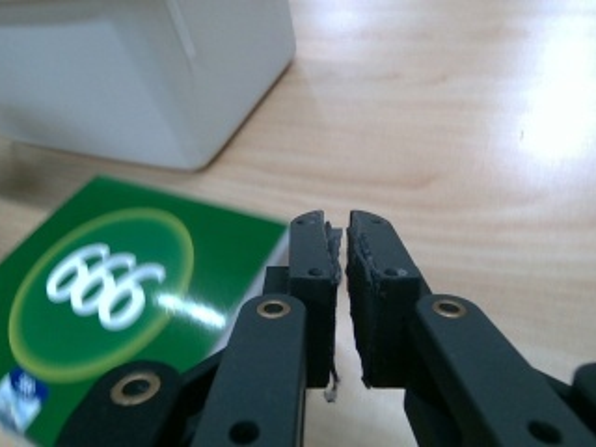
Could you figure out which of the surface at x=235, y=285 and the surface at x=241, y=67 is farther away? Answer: The surface at x=241, y=67
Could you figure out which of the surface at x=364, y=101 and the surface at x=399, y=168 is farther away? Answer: The surface at x=364, y=101
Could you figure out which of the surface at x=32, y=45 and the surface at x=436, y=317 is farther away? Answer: The surface at x=32, y=45
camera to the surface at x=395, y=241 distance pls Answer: Around 8.8 centimetres
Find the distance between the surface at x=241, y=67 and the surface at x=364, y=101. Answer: Around 8.4 centimetres
